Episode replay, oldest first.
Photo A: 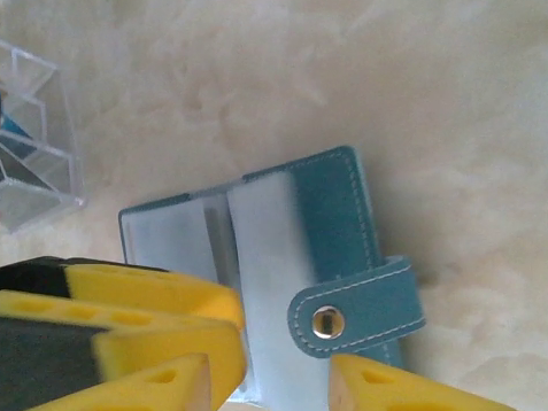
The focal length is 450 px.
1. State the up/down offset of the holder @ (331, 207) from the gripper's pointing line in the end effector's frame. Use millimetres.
Up 3 millimetres.
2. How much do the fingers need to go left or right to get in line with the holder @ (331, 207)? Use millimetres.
Right 22 millimetres.
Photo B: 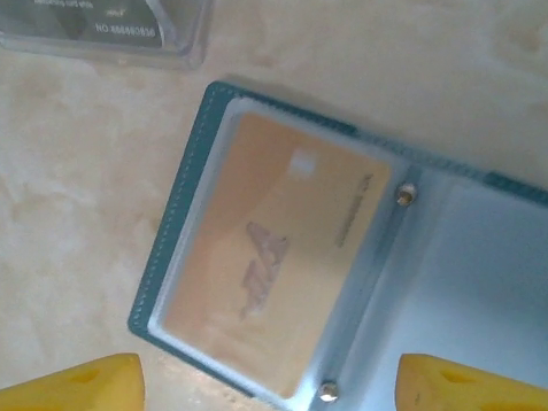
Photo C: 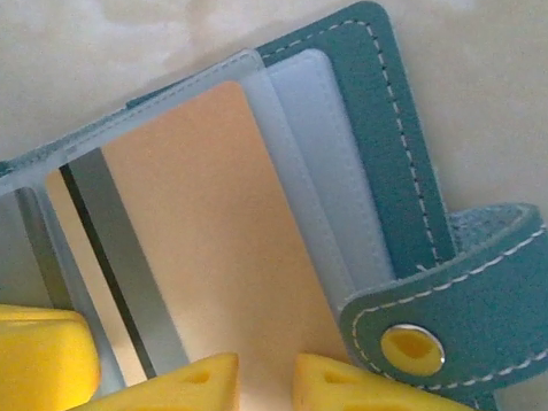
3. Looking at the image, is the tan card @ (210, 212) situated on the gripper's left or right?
Left.
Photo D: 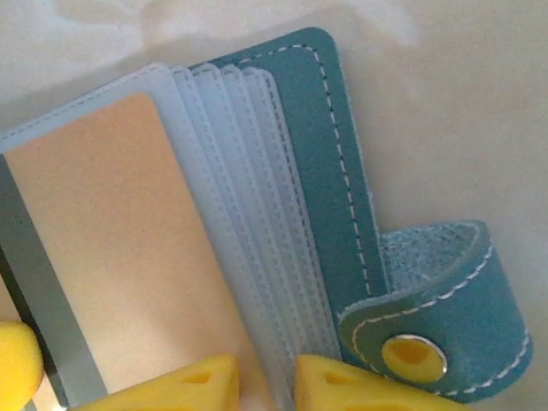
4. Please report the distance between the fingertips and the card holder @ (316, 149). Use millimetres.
47 millimetres.
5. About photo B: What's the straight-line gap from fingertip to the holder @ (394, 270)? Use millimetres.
64 millimetres.
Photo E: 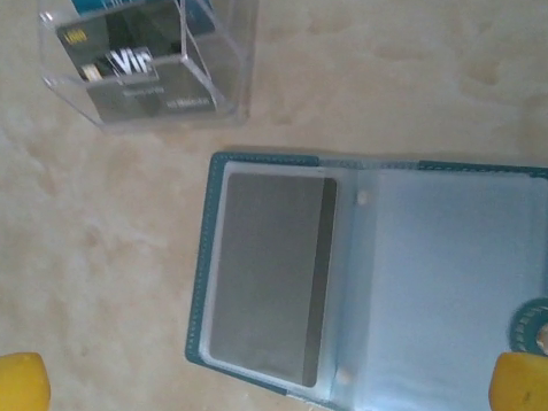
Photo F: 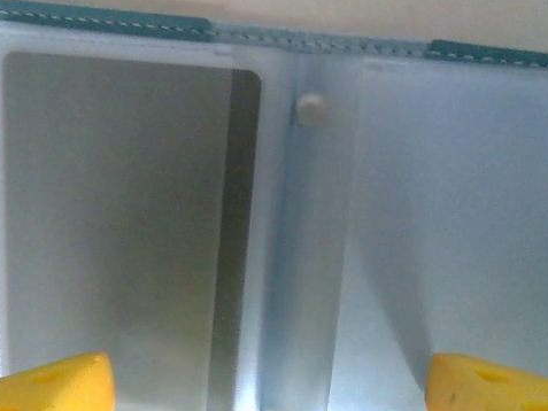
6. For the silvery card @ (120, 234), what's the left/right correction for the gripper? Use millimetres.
Left 32 millimetres.
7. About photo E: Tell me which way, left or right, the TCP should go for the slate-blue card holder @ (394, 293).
Right.
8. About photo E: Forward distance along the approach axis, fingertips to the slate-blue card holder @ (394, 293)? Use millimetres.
67 millimetres.
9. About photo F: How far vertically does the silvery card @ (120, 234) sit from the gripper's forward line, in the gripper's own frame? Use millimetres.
Up 25 millimetres.
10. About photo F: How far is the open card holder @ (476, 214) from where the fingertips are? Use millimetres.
52 millimetres.
